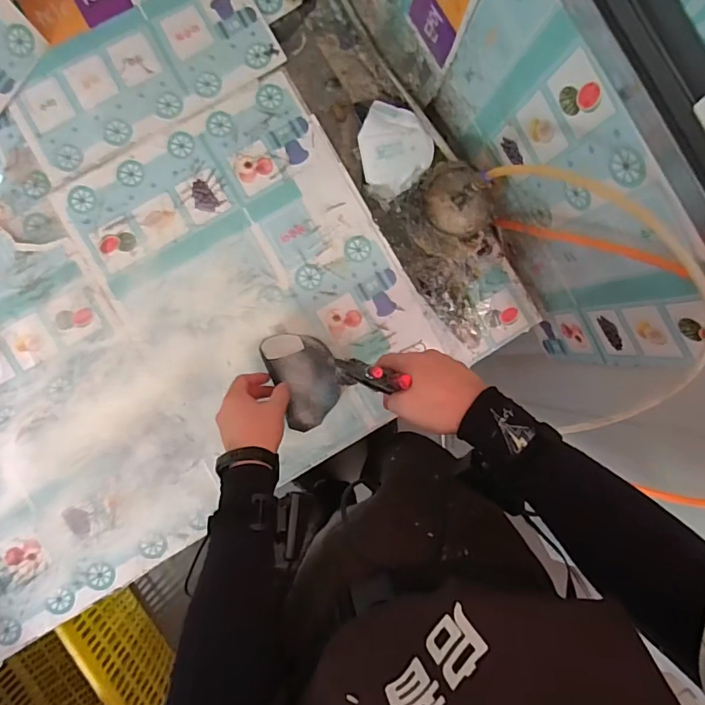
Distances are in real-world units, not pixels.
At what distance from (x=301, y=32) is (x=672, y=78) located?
1.785ft

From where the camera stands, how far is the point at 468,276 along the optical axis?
712 millimetres

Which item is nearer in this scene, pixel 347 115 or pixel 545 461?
pixel 545 461

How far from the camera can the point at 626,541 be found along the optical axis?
404mm

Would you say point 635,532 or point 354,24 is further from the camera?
point 354,24

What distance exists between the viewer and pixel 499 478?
0.443 m

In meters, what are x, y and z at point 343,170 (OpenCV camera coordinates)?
(-0.013, -0.273, 0.703)

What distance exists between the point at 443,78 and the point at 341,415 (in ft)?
1.609

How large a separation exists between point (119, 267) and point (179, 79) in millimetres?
293

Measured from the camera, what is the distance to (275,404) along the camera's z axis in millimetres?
558

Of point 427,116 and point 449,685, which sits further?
point 427,116

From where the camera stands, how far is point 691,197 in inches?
15.86

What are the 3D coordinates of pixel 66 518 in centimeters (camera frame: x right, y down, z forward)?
(-40.9, 23.7, 67.1)

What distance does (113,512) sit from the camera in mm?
676

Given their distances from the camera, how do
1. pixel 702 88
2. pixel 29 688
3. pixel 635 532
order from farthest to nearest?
pixel 29 688 > pixel 635 532 > pixel 702 88

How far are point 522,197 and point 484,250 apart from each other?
4.21 inches

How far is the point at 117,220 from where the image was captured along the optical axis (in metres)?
0.691

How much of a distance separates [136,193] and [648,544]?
75.3cm

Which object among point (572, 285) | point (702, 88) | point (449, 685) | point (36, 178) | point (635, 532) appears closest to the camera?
point (449, 685)

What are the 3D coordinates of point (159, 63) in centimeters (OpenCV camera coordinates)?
(-28.5, -42.8, 69.4)

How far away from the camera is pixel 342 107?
70.8cm

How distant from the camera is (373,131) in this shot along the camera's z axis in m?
0.690

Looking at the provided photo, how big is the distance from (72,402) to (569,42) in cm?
74.6
